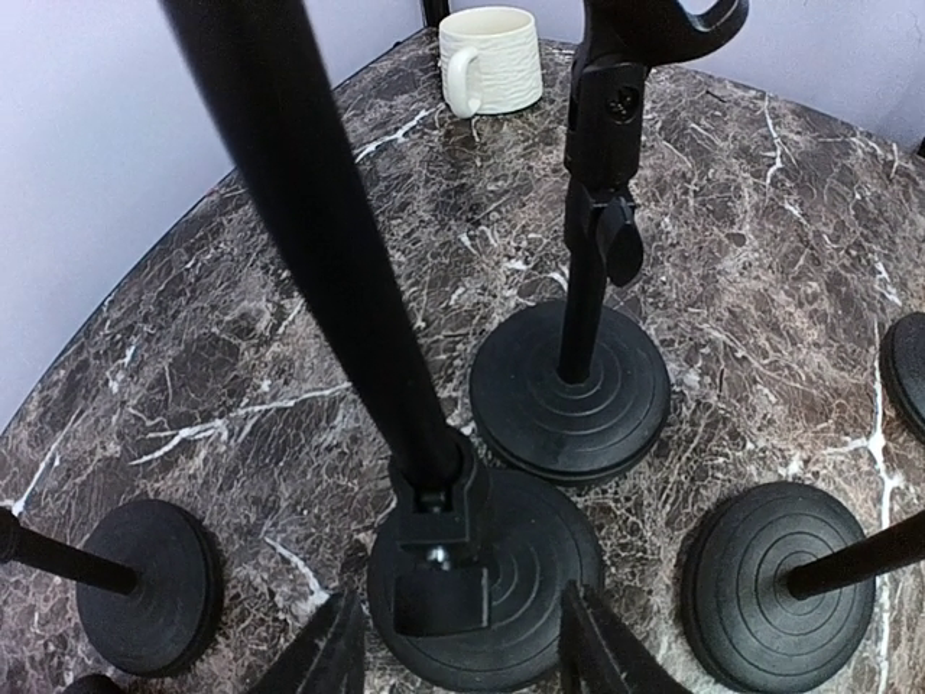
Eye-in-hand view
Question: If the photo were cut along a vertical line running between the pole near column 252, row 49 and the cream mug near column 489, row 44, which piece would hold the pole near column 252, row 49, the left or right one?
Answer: left

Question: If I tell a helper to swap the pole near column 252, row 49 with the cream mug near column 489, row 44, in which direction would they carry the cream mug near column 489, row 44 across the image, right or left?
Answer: left

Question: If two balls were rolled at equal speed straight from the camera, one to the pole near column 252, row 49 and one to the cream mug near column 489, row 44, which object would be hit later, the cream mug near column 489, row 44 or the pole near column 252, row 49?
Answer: the cream mug

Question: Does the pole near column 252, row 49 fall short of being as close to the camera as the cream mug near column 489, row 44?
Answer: no

